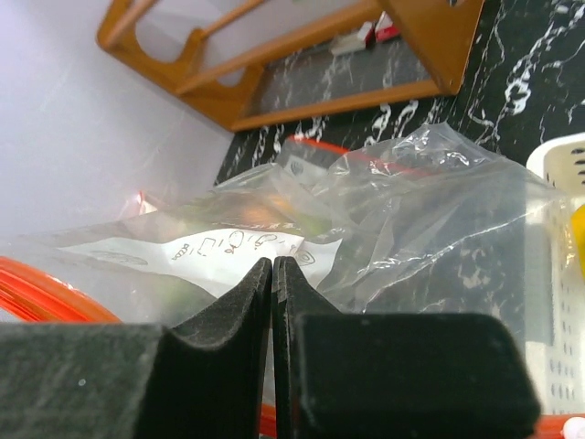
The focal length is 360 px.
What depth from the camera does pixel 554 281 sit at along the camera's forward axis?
0.803 feet

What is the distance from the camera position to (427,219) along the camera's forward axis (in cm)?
35.7

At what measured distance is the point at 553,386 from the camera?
0.225 metres

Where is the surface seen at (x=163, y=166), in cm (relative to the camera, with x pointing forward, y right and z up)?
(73.6, -26.7, 11.5)

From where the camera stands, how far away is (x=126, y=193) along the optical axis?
700 millimetres

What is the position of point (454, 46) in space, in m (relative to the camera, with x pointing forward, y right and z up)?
(0.415, 0.188, 0.206)

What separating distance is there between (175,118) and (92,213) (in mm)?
246

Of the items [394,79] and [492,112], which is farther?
[394,79]

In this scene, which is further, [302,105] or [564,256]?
[302,105]

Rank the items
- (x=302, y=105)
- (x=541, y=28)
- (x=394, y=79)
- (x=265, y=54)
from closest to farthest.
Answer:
(x=541, y=28) < (x=265, y=54) < (x=394, y=79) < (x=302, y=105)

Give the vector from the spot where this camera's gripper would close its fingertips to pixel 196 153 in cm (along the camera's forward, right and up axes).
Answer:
(62.8, -20.0, 16.7)

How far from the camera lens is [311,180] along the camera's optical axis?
0.540 meters

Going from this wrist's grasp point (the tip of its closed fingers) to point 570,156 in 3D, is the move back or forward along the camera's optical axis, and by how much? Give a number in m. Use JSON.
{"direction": "forward", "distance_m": 0.111}

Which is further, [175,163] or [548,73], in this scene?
[175,163]

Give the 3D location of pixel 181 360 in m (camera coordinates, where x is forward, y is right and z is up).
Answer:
(0.037, -0.011, -0.014)

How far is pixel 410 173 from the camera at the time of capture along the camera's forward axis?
0.401 meters

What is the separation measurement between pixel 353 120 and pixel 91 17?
0.487 meters

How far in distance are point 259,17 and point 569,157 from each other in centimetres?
46.6

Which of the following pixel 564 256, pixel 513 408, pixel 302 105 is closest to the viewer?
pixel 513 408

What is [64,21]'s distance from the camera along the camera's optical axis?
1.941 feet

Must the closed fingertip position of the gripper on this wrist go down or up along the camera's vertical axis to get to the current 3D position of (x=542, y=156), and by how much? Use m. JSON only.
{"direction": "up", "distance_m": 0.065}

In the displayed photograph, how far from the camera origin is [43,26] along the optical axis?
57.6 centimetres

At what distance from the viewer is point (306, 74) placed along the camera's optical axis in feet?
2.232

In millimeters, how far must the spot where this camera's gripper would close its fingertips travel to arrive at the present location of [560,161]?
245

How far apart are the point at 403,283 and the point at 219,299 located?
0.285 meters

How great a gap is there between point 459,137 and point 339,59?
0.304 meters

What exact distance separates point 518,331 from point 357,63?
1.519 ft
